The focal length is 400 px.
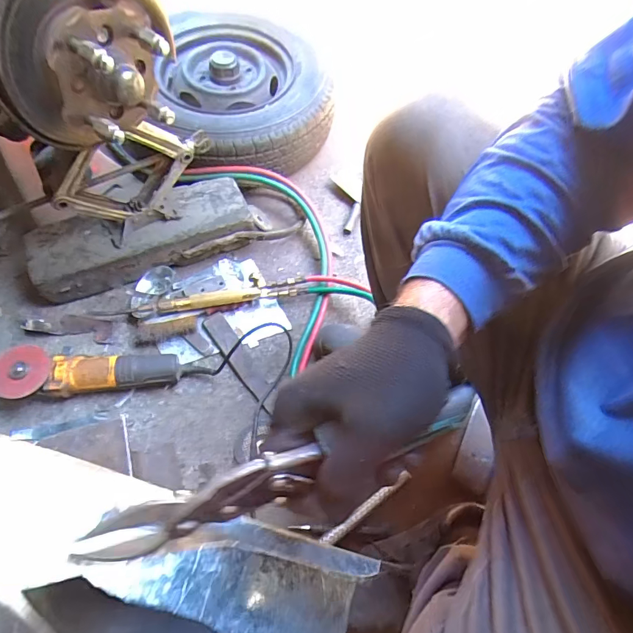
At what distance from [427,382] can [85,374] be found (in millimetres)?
646

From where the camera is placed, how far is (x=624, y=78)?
0.26 m

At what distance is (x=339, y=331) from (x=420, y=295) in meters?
0.51

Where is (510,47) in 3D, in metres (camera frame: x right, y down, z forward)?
(0.239, -0.332, 0.494)

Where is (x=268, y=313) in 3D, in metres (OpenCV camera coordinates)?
(-0.103, -0.007, 0.860)

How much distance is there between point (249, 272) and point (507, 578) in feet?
2.28

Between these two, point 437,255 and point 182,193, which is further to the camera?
point 182,193

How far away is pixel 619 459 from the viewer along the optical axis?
235 mm

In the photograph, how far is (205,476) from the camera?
2.232 ft

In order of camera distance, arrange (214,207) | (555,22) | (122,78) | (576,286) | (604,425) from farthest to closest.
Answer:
(214,207)
(555,22)
(122,78)
(576,286)
(604,425)

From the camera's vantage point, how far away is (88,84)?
433 mm

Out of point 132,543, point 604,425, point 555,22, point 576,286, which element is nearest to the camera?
point 132,543

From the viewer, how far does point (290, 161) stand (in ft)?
3.17

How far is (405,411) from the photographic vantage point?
0.21 m

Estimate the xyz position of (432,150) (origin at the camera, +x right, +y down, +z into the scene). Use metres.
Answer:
(0.109, -0.156, 0.377)

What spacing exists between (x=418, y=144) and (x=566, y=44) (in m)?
0.35

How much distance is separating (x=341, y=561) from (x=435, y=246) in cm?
23.2

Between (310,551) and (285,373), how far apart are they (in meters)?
0.51

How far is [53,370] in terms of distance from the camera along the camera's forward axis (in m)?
0.66

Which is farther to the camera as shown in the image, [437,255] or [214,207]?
[214,207]

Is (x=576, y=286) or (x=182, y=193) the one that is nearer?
(x=576, y=286)

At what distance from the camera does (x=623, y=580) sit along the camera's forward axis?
248 millimetres

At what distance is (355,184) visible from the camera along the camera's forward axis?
40.22 inches
